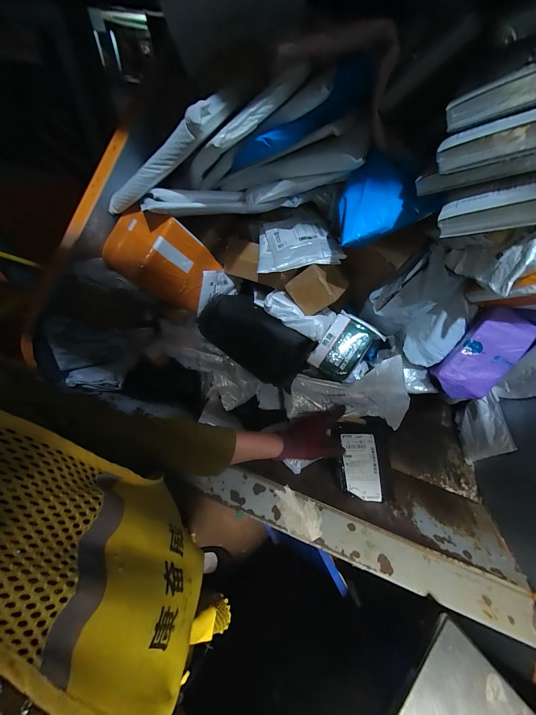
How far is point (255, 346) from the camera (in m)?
0.573
